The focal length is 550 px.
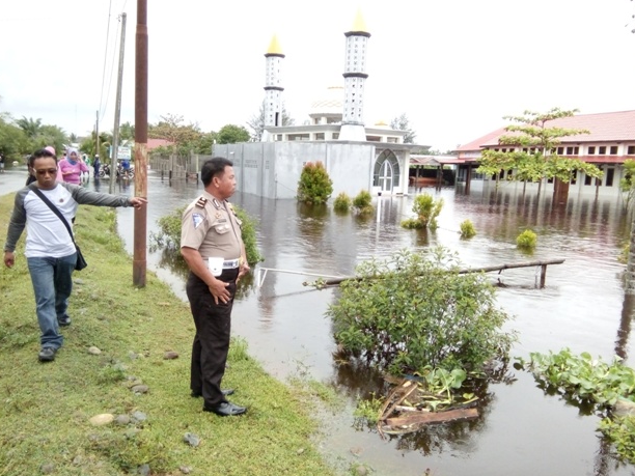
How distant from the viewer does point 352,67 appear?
29.3 m

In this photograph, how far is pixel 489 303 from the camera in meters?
5.51

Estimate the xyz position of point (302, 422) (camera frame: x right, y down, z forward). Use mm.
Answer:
(-113, 1388, 4124)

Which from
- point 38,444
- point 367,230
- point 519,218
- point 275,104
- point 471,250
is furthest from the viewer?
point 275,104

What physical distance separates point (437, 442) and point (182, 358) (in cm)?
239

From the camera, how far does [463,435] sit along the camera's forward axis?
434cm

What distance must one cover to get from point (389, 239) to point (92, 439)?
477 inches

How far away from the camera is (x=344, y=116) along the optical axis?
98.6 feet

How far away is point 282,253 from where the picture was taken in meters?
11.9

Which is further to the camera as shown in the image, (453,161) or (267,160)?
(453,161)

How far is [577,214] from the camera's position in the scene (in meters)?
24.6

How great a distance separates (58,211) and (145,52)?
348 cm

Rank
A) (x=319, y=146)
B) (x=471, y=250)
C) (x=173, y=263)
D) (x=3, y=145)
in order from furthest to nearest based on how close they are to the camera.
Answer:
(x=3, y=145), (x=319, y=146), (x=471, y=250), (x=173, y=263)

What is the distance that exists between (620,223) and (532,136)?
47.5ft

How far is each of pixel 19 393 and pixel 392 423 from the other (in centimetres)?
276

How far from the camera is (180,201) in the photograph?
22149mm

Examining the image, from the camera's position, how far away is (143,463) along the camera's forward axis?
3.15 m

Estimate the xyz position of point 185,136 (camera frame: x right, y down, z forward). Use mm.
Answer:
(-12837, -9871, 53109)

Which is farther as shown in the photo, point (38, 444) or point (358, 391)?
point (358, 391)

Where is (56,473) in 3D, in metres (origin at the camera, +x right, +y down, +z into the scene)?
(-1.40, 1.26, 2.95)

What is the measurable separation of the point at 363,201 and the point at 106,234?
495 inches

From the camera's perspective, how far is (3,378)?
164 inches

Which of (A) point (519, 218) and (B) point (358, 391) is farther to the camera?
(A) point (519, 218)
